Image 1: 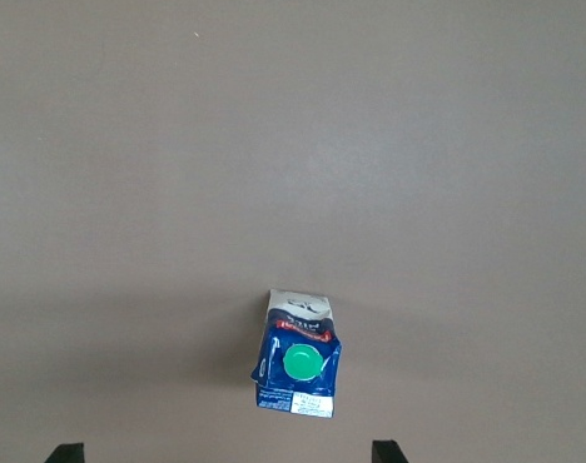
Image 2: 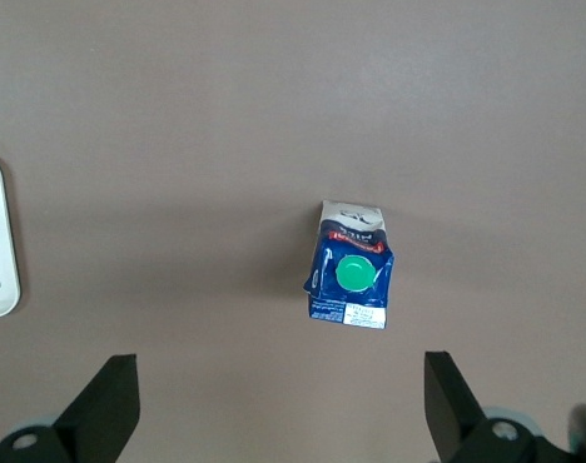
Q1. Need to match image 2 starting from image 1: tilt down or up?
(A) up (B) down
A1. (B) down

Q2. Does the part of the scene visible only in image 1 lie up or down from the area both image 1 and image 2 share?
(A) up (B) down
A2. (A) up

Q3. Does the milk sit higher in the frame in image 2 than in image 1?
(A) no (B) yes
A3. (B) yes

